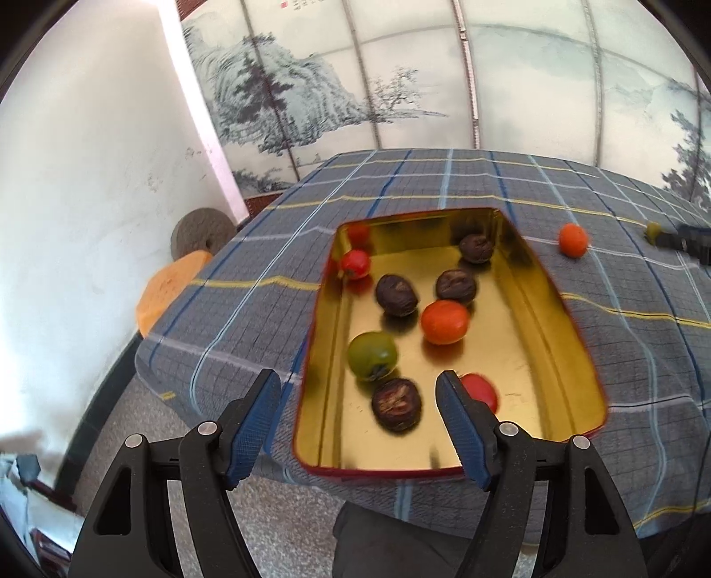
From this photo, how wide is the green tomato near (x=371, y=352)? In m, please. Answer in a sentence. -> Measured across, the green tomato near (x=371, y=352) comes to 0.034 m.
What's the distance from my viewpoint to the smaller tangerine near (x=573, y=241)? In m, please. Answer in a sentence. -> From where the picture was taken, the smaller tangerine near (x=573, y=241) is about 0.225 m away.
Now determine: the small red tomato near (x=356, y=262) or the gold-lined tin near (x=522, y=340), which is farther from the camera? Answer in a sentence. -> In this photo, of the small red tomato near (x=356, y=262) and the gold-lined tin near (x=522, y=340), the more distant one is the small red tomato.
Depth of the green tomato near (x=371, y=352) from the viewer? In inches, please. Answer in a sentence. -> The depth of the green tomato near (x=371, y=352) is 7.1 in.
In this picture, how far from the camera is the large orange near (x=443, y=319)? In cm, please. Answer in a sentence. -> The large orange near (x=443, y=319) sits 18.9 cm from the camera.
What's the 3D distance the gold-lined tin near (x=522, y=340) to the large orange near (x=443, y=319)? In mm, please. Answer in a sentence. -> The direct distance between the gold-lined tin near (x=522, y=340) and the large orange near (x=443, y=319) works out to 75 mm.
